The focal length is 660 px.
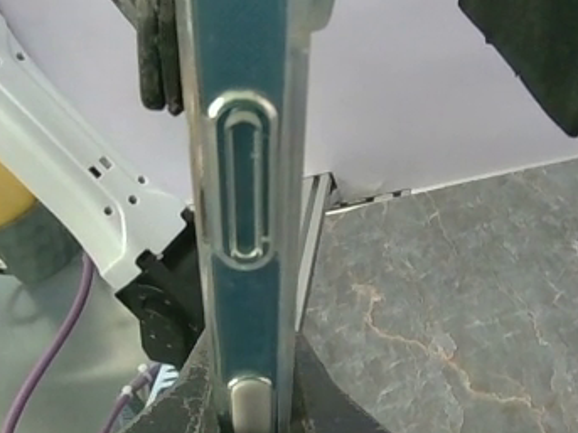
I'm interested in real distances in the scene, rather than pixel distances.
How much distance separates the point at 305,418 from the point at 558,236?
498mm

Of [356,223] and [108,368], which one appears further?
[356,223]

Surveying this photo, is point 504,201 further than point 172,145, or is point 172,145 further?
point 172,145

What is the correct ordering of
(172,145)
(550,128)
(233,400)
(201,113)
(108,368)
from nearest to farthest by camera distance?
(201,113)
(233,400)
(108,368)
(550,128)
(172,145)

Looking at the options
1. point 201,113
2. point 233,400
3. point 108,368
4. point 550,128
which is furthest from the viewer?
point 550,128

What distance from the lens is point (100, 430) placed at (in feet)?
1.76

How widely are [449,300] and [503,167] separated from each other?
25.6 centimetres

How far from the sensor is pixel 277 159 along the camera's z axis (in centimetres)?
6.4

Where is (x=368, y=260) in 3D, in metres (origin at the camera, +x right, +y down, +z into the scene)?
(0.072, 0.041, 0.605)

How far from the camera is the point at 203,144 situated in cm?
6.3

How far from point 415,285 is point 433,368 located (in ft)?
0.31

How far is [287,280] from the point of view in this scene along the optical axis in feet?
0.25

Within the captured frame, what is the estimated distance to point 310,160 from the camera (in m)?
0.76

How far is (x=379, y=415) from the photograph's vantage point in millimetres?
454

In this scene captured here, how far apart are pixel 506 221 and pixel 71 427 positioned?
1.371 feet

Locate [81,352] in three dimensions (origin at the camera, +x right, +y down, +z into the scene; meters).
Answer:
(-0.205, 0.135, 0.640)

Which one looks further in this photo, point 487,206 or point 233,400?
point 487,206

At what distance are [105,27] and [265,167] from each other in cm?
69.2

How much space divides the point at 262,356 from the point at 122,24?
0.67 metres

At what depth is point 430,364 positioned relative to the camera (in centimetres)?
47.7

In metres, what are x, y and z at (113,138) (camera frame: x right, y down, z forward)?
(-0.208, -0.091, 0.781)

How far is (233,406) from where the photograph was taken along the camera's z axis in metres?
0.09

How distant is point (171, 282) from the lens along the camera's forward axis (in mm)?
420
